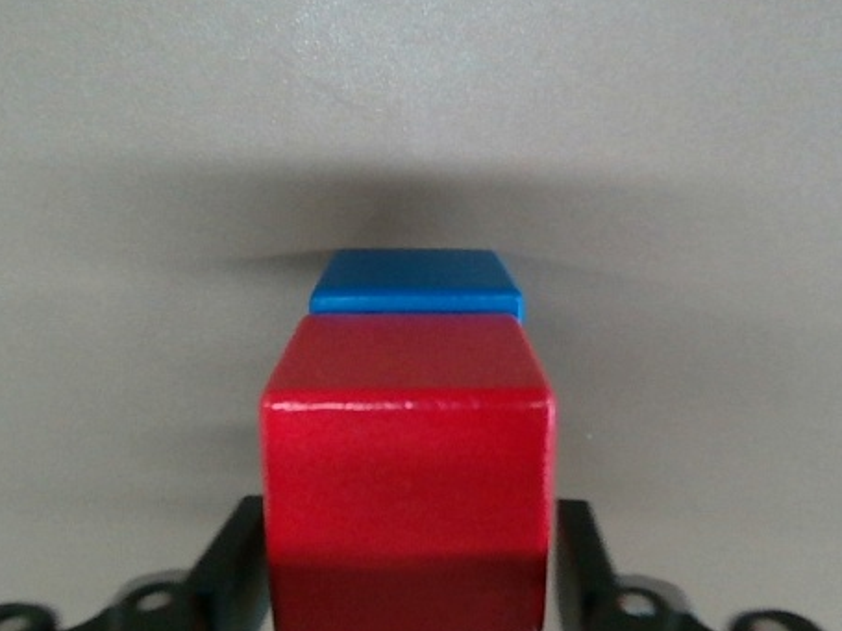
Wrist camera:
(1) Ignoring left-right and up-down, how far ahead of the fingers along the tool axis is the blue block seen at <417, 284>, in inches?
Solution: I'd say 0.6 in.
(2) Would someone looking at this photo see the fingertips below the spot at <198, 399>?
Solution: Yes.
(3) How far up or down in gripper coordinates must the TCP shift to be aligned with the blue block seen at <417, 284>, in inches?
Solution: The gripper should go 2.2 in up.
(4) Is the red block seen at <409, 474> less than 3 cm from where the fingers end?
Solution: no
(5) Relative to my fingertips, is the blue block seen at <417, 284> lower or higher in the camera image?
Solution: The blue block seen at <417, 284> is higher in the camera image.
